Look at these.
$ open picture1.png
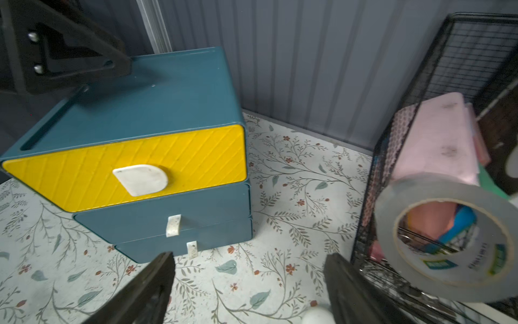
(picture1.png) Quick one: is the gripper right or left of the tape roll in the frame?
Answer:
left
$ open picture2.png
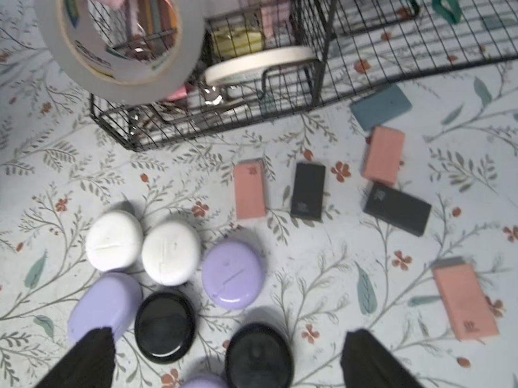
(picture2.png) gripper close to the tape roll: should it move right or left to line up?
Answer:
left
